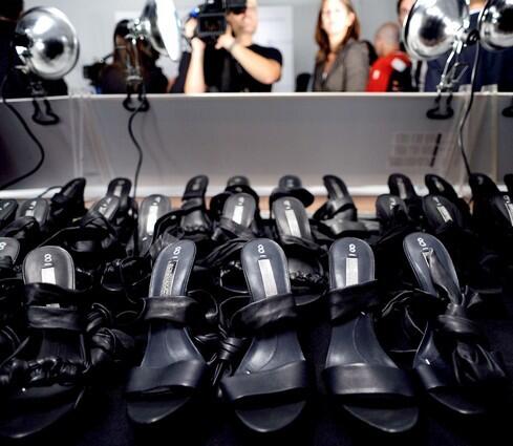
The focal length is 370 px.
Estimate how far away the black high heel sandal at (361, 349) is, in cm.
52.9
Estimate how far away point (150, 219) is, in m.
0.97
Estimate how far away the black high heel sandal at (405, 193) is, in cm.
105.8
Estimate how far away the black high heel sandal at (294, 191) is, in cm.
101.8
